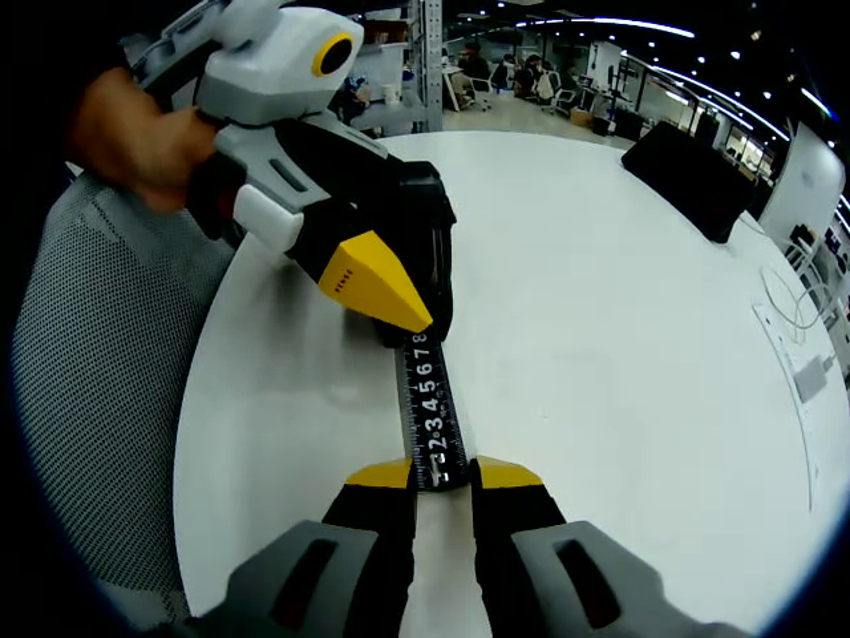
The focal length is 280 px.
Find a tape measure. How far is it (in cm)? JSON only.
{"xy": [429, 415], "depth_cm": 12.3}
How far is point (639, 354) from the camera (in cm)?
15.2
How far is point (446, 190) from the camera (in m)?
0.268
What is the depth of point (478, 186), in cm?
27.2
